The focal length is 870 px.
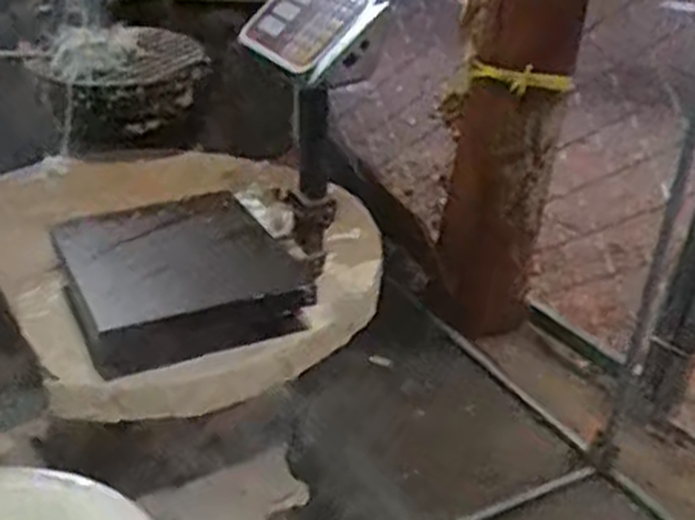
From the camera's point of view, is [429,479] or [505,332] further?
[505,332]

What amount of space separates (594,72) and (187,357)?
195.3cm

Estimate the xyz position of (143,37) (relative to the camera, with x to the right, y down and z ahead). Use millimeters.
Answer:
(-570, -620, 2428)

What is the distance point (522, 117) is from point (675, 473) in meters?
1.05

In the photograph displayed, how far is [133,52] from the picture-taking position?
2.27 m

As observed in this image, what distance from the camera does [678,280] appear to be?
8.020ft

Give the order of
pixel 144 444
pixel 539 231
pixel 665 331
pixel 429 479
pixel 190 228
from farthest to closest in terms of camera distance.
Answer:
pixel 539 231 > pixel 665 331 > pixel 429 479 > pixel 144 444 > pixel 190 228

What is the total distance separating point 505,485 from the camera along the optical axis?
2.19 m

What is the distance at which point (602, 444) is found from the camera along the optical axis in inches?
86.03

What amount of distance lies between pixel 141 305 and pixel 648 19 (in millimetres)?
2003

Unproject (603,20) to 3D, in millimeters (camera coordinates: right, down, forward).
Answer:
(766, -717, 2703)

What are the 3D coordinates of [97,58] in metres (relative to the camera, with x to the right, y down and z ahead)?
(-0.612, -0.492, 2.122)

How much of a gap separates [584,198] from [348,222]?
136.2 cm

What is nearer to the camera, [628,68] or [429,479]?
[429,479]

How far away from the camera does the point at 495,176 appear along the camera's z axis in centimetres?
258.5

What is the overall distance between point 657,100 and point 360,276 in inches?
61.42

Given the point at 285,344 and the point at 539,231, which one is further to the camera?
the point at 539,231

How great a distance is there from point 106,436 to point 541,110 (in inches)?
66.78

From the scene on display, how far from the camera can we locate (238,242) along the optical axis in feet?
4.30

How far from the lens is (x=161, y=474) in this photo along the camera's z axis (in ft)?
5.16

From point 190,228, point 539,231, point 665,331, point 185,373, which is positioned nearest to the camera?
point 185,373

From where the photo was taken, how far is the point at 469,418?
2.31 meters

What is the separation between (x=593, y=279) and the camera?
285.3 centimetres
